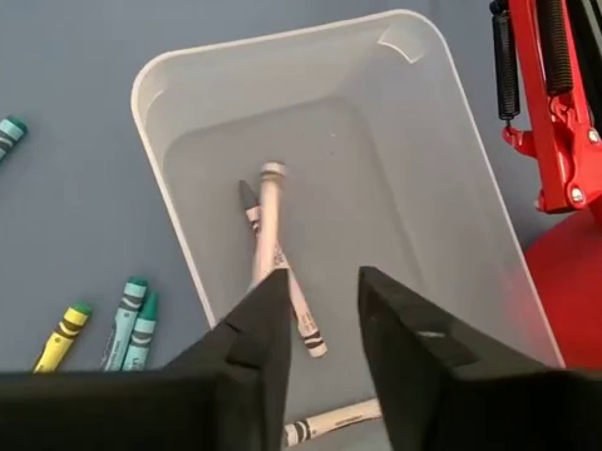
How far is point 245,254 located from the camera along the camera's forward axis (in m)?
0.198

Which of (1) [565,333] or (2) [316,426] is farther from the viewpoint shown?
(2) [316,426]

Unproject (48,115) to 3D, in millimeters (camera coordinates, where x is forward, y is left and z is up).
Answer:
(178, 113, 49)

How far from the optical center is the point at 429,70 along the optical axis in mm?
175

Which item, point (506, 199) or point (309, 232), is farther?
point (506, 199)

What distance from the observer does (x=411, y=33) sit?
17.1 centimetres

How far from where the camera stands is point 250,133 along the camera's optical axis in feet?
0.678

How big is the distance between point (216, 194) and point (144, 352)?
0.078m

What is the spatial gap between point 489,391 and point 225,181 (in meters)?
0.165

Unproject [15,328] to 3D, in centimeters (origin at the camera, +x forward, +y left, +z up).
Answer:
(16.5, 11.9, -4.3)

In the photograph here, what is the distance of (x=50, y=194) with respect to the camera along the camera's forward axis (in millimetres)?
175

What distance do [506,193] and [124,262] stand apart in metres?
0.220

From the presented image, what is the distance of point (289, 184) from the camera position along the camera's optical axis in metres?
0.210

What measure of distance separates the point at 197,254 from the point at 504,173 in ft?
0.628

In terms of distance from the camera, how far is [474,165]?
17.1 cm

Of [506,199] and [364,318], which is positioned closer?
[364,318]

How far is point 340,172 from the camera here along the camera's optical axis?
22.0 cm

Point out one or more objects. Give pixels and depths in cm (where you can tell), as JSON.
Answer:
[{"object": "clear tray", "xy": [435, 188]}, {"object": "white crayon", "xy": [270, 232], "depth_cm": 19.7}]
